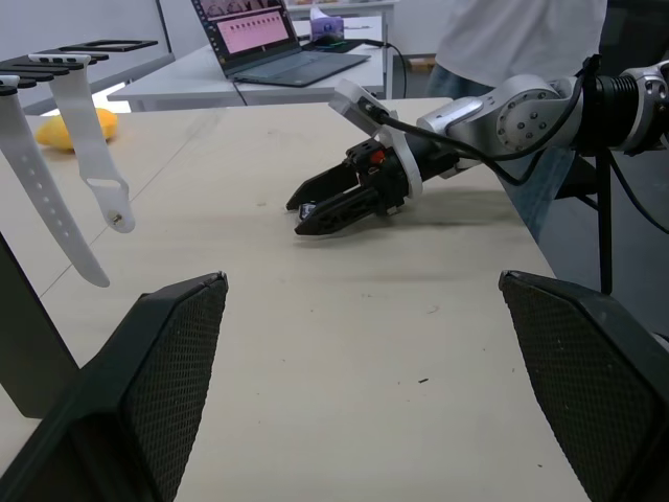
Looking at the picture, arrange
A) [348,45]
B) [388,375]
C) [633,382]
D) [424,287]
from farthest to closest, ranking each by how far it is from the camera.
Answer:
[348,45] → [424,287] → [388,375] → [633,382]

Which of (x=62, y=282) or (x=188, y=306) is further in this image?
(x=62, y=282)

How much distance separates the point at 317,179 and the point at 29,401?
261 mm

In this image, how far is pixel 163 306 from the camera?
7.4 cm

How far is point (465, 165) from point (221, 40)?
35.48 inches

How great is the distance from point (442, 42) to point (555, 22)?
9.38 inches

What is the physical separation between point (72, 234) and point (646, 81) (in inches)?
15.86

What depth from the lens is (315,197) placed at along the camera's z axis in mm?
384

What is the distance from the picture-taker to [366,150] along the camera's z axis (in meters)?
0.345

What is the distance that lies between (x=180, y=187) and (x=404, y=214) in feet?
0.847

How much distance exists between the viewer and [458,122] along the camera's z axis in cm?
33.8

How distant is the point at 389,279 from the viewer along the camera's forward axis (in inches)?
12.23

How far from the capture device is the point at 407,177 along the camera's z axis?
13.23 inches

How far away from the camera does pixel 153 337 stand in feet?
0.216

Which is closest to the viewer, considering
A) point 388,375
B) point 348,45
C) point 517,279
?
point 517,279

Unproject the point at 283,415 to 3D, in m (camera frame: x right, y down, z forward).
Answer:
(-0.026, 0.090, 0.221)

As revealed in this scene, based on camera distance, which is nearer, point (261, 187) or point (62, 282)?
point (62, 282)

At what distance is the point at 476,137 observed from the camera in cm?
33.8

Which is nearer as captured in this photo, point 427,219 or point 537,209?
point 427,219

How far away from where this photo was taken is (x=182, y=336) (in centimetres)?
7.4

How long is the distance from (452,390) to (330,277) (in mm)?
127

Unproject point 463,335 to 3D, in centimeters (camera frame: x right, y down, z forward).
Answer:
(8.3, 5.4, 26.0)

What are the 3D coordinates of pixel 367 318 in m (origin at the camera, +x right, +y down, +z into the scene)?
(0.024, 0.047, 0.278)
